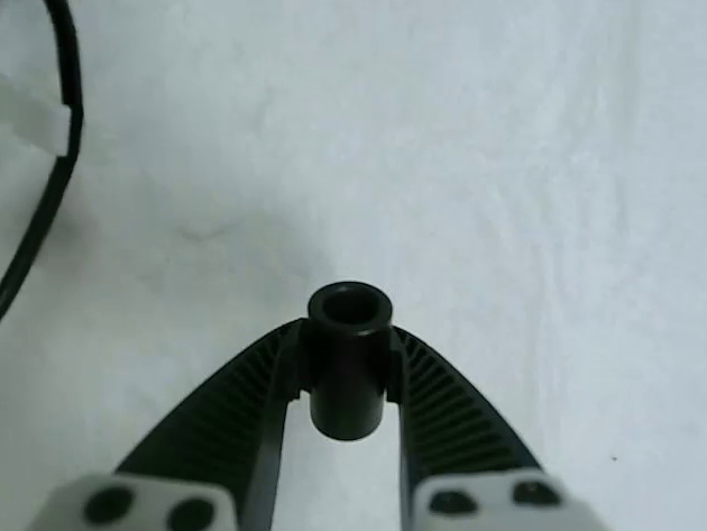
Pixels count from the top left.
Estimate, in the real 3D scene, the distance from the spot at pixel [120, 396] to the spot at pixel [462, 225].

0.120 meters

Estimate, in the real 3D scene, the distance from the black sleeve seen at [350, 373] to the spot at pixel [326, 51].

0.095 meters

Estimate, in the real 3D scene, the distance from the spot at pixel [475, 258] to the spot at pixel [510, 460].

0.082 meters

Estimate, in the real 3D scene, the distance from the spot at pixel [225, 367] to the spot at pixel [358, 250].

0.061 meters

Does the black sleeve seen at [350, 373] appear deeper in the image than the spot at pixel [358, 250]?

no

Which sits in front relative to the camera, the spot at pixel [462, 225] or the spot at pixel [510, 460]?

the spot at pixel [510, 460]

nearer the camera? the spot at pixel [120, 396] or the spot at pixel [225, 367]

the spot at pixel [225, 367]

